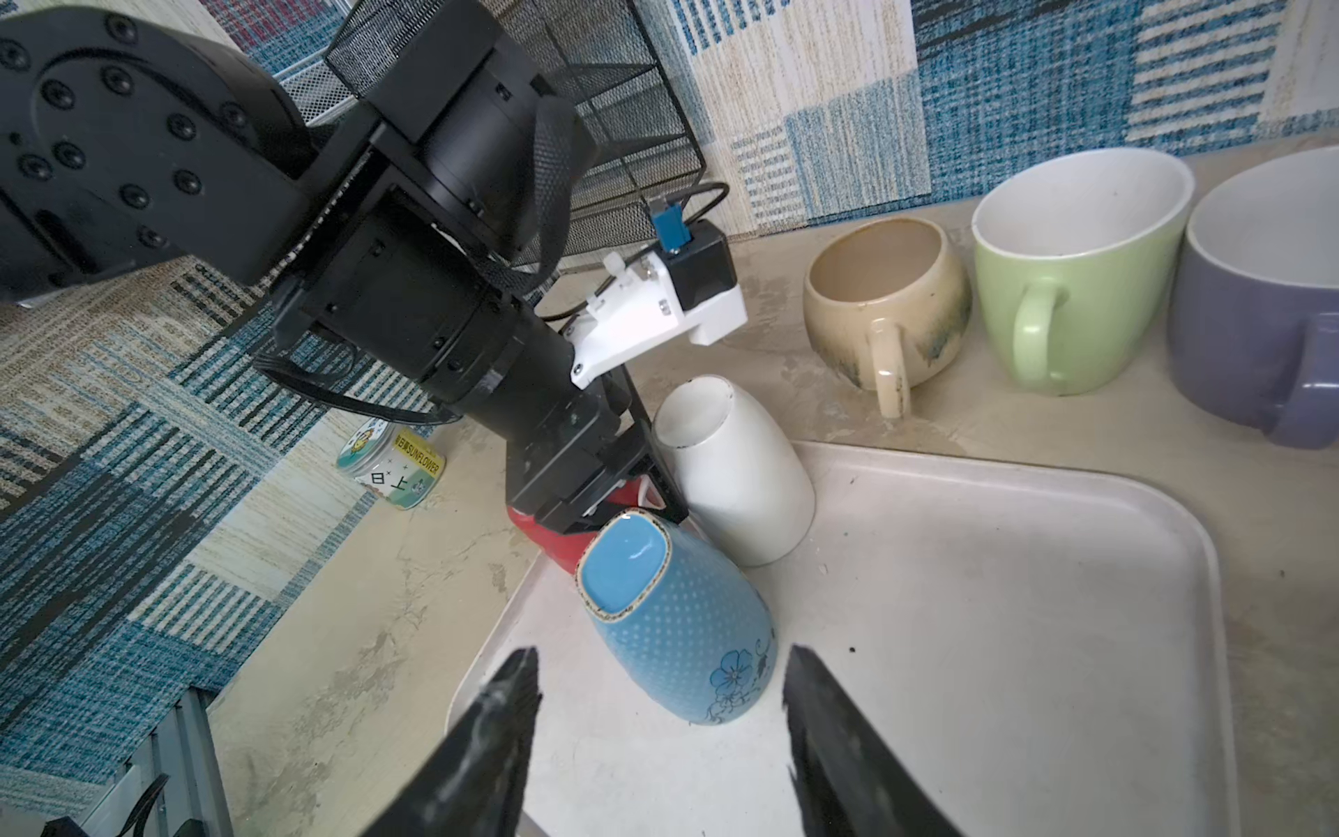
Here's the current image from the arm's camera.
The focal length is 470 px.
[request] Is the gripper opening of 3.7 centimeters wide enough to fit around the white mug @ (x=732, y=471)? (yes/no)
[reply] no
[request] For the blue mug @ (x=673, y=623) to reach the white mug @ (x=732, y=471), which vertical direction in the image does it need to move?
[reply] up
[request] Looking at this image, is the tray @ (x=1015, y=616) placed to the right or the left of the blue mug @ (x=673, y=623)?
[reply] right
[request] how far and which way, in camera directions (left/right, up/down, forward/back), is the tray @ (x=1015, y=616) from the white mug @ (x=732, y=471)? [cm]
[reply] right 13 centimeters, down 6 centimeters, back 4 centimeters
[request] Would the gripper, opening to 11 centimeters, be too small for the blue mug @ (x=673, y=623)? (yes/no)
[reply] no
